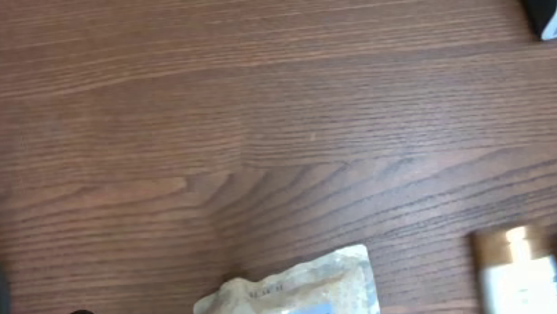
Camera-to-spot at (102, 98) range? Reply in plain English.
From the lens, the spot at (102, 98) is about 39.7 cm away.

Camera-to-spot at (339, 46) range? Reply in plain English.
From the lens, the spot at (339, 46) is about 38.3 cm away.

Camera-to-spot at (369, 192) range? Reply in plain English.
From the lens, the spot at (369, 192) is about 35.9 cm away.

